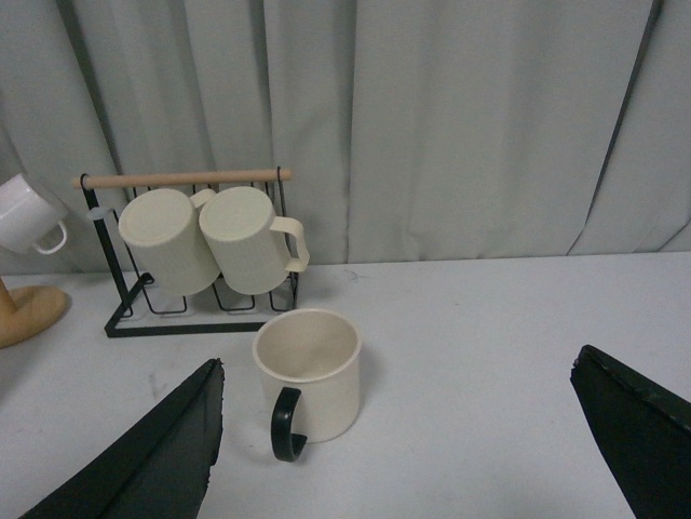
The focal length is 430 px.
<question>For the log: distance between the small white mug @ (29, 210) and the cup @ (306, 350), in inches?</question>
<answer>I'd say 13.4 in.</answer>
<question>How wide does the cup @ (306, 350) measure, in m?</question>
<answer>Around 0.081 m across.</answer>
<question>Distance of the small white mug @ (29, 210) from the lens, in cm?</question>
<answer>It's roughly 46.6 cm from the lens.</answer>
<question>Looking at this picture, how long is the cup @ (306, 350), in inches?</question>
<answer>Around 4.6 in long.</answer>
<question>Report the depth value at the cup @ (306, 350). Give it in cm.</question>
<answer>43.2 cm from the camera.</answer>
